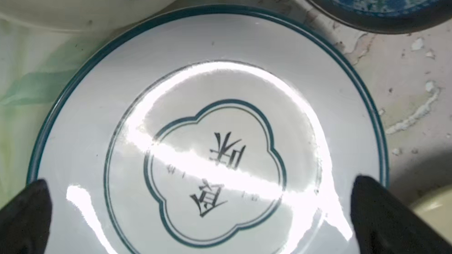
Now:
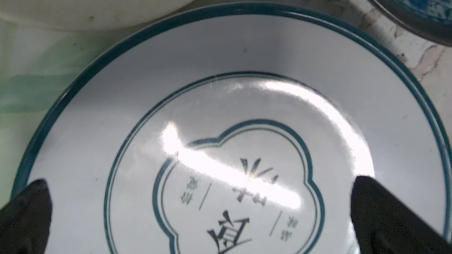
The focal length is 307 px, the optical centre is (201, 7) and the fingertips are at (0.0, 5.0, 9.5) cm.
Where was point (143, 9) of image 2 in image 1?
[130, 14]
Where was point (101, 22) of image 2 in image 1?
[98, 25]
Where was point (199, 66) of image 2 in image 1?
[177, 57]
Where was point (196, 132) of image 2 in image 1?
[177, 112]
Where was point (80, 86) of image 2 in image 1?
[82, 78]
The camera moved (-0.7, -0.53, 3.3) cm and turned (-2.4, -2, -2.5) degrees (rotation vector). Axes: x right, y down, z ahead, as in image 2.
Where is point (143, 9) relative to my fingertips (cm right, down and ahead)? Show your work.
Match in image 1: (130, 14)
Lens distortion: small
With the camera's turn undone = (130, 14) rotated by (2.4, 2, 2.5) degrees = (141, -2)
Parallax in y = -2 - 9 = -11 px
Pixels from centre = -2 - 7 = -9 px
Depth = (focal length * move down - pixels from centre * move ahead) / parallax = (307 * (-0.53) - (-9) * 3.3) / (-11) = (-162.71 - (-29.7)) / (-11) = -133.01 / (-11) = 12.1 cm
Right of the camera = (x - centre x) * depth / focal length = (143 - 201) * 12.1 / 307 = -2.3 cm
Down from the camera = (y - centre y) * depth / focal length = (9 - 7) * 12.1 / 307 = 0.1 cm
Offset = (right, down, depth) - fingertips = (-2.3, 0.1, 12.1) - (0.0, 5.0, 9.5) = (-2.3, -4.9, 2.6) cm
Would closing now pinch that exact spot? no
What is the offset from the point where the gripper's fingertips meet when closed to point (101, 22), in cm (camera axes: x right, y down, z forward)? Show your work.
Match in image 1: (98, 25)
Lens distortion: small
With the camera's turn undone = (98, 25) rotated by (2.4, 2, 2.5) degrees = (110, 8)
Parallax in y = 8 - 22 = -14 px
Pixels from centre = 8 - 7 = 1 px
Depth = (focal length * move down - pixels from centre * move ahead) / parallax = (307 * (-0.53) - 1 * 3.3) / (-14) = (-162.71 - 3.3) / (-14) = -166.01 / (-14) = 11.9 cm
Right of the camera = (x - centre x) * depth / focal length = (101 - 201) * 11.9 / 307 = -3.9 cm
Down from the camera = (y - centre y) * depth / focal length = (22 - 7) * 11.9 / 307 = 0.6 cm
Offset = (right, down, depth) - fingertips = (-3.9, 0.6, 11.9) - (0.0, 5.0, 9.5) = (-3.9, -4.4, 2.4) cm
Would closing now pinch that exact spot? no
